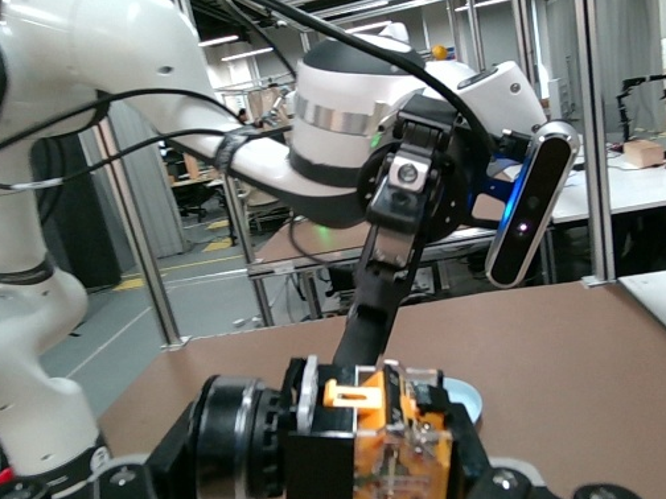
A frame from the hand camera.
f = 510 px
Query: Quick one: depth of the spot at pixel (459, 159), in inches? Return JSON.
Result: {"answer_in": 12.7}
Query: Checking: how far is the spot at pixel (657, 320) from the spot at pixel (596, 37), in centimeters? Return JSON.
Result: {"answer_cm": 62.7}
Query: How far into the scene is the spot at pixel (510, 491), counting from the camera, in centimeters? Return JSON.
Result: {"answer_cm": 10.5}
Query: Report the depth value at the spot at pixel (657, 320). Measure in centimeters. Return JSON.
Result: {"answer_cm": 101.7}
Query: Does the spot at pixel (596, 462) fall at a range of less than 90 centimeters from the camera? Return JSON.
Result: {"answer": true}
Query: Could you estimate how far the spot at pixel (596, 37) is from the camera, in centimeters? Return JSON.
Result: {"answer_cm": 108.2}
